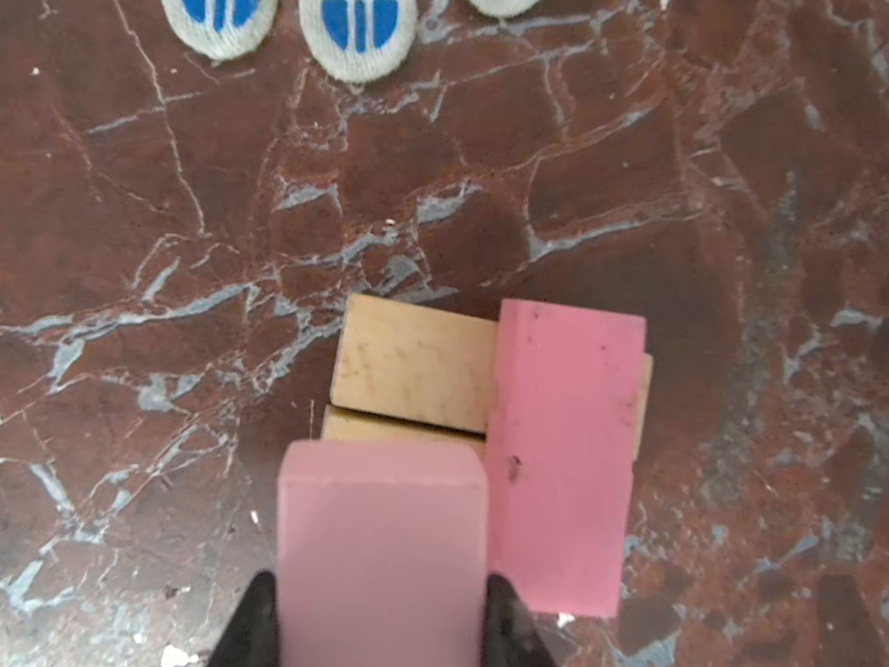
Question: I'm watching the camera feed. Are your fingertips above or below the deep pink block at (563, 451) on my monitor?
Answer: Below.

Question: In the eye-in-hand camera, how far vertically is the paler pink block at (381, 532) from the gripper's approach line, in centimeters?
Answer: Up 2.0 cm.

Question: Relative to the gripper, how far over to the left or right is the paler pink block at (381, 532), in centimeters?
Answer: Right 0.2 cm.

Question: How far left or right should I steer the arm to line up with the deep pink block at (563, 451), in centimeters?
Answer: Right 4.2 cm.

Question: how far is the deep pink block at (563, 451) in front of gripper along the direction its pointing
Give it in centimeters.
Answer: 3.4 cm.

